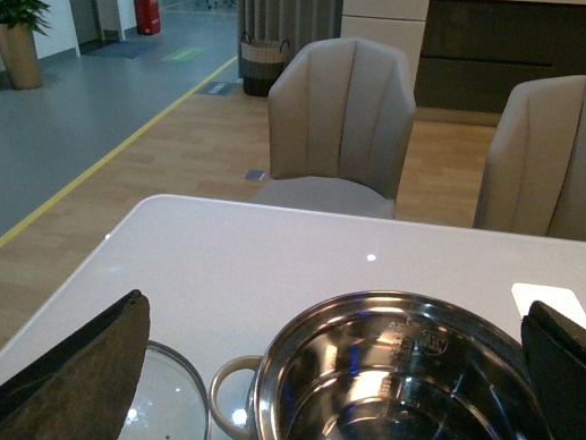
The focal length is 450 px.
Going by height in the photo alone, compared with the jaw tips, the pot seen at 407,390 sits lower.
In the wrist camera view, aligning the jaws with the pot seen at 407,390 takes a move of 10.0 centimeters to the right and 28.8 centimeters down.
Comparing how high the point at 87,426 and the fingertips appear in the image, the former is lower.
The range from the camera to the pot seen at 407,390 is 42.7 centimeters.
